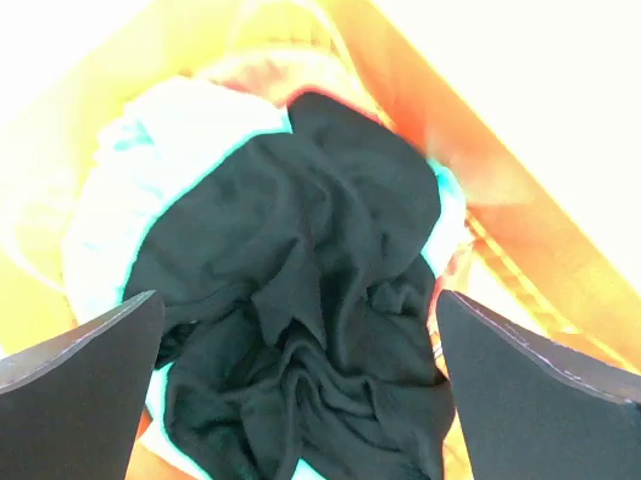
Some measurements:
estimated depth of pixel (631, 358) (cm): 27
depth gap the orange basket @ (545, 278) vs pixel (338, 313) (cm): 4
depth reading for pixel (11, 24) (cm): 45
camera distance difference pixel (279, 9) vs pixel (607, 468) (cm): 24
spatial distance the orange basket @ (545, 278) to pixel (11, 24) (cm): 52
